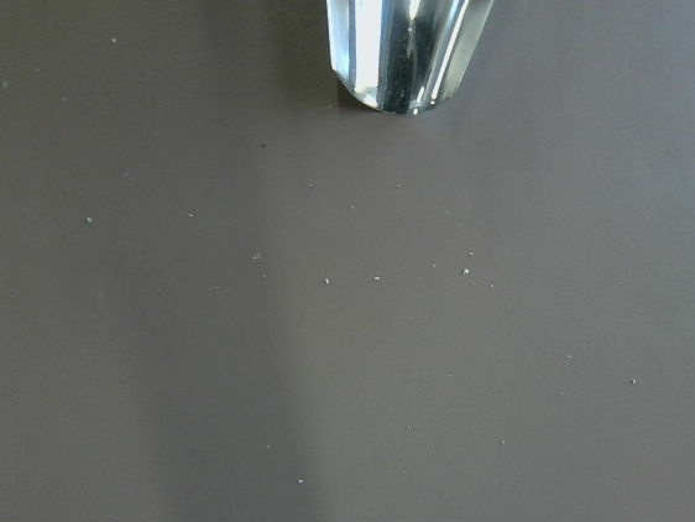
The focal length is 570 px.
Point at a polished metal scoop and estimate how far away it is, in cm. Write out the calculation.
Pixel: (400, 52)
Opposite edges: (332, 56), (470, 56)
Apparent span = 470 − 332 = 138 px
True span ≈ 7.2 cm
Distance = focal length × true span / apparent span = 570 × 7.2 / 138 = 29.7 cm
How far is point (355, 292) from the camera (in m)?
0.335
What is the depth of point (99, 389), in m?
0.337
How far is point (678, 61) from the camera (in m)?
0.324
